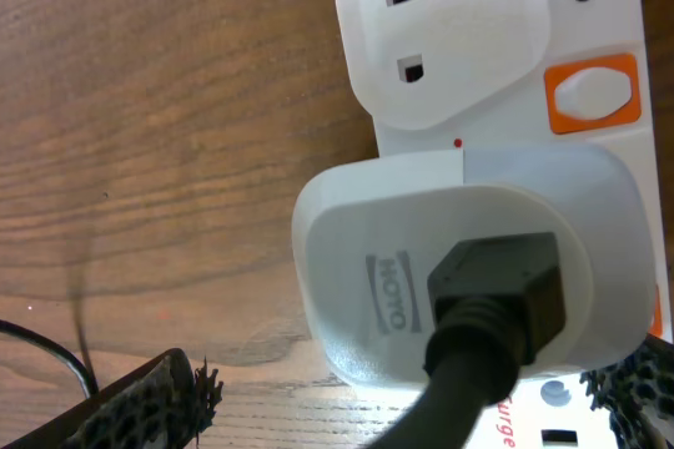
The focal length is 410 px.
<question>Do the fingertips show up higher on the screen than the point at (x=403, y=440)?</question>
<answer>Yes.</answer>
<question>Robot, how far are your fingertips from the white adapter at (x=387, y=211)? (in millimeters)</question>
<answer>The gap from the gripper tips to the white adapter at (x=387, y=211) is around 42 mm.</answer>
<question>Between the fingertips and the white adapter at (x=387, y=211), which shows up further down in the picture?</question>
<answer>The fingertips are further down in the picture.</answer>
